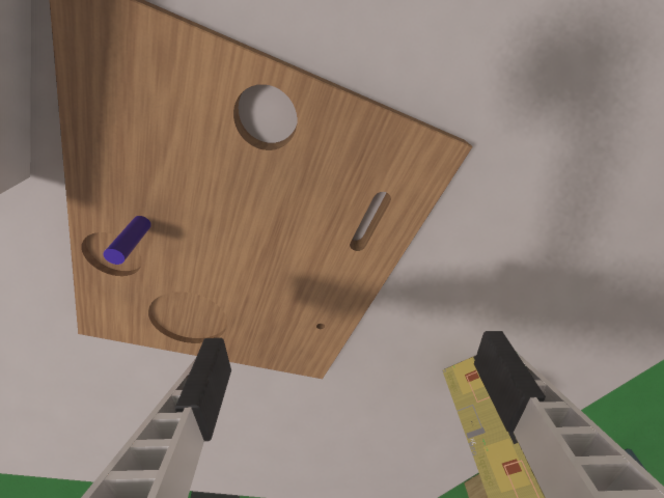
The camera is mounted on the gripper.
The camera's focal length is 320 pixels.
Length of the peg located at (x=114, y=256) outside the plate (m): 0.026
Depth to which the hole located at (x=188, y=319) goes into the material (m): 0.004
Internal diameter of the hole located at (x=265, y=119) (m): 0.025
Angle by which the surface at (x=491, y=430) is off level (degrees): 90
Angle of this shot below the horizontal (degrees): 54
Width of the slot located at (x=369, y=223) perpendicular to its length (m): 0.009
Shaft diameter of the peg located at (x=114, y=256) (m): 0.008
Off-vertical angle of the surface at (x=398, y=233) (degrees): 90
